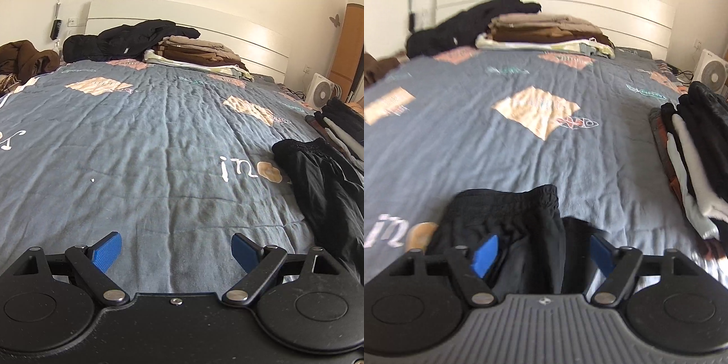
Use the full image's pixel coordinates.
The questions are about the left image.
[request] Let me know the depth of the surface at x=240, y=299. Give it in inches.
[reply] Around 2.3 inches.
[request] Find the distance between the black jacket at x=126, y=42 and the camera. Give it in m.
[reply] Around 0.973 metres.
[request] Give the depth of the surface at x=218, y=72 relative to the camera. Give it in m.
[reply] Around 1.159 metres.
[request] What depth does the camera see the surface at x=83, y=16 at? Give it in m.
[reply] Around 1.160 metres.
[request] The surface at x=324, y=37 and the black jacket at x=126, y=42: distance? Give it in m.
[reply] Around 1.847 metres.
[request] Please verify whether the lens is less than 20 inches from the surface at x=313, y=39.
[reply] No.
